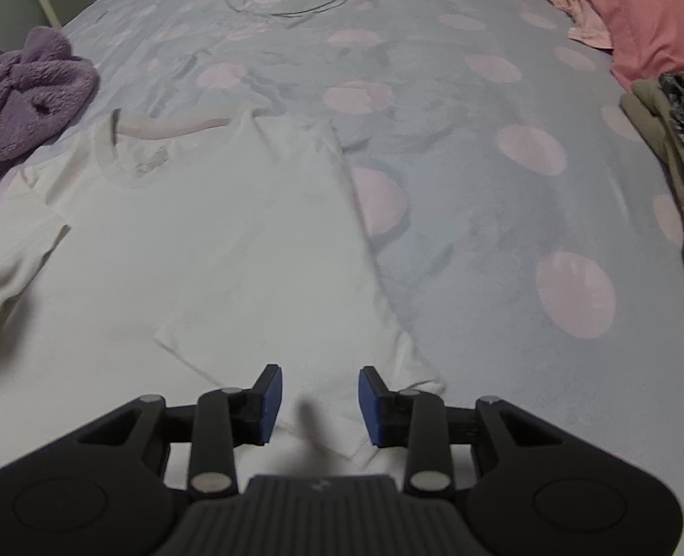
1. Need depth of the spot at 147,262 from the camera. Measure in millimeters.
It's 266 mm away.
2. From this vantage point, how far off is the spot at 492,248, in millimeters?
Depth: 258 mm.
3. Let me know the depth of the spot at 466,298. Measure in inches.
It's roughly 9.5 in from the lens.
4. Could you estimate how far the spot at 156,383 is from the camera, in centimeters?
The spot at 156,383 sits about 21.8 cm away.
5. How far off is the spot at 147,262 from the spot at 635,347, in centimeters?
38.3 cm
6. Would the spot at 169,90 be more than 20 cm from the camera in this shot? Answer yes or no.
Yes.
